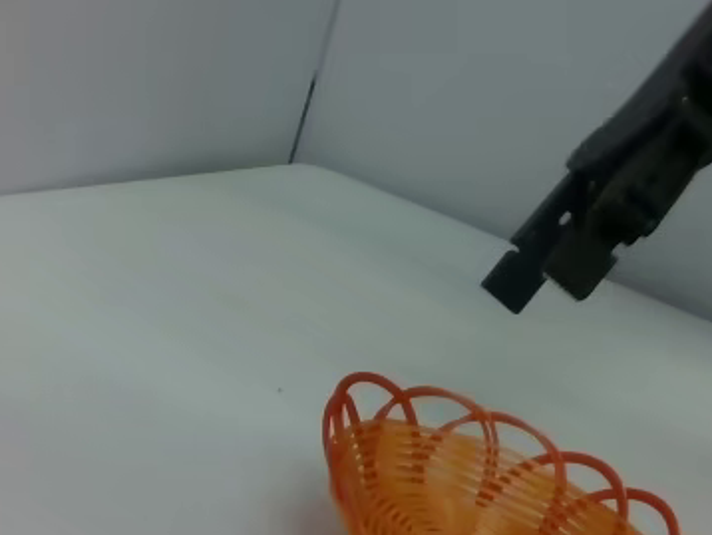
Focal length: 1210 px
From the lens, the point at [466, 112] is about 90 cm away.
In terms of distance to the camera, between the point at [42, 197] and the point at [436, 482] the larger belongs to the point at [42, 197].
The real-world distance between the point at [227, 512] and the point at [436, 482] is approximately 7 cm.
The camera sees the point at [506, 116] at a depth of 89 cm.
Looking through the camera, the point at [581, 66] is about 87 cm away.
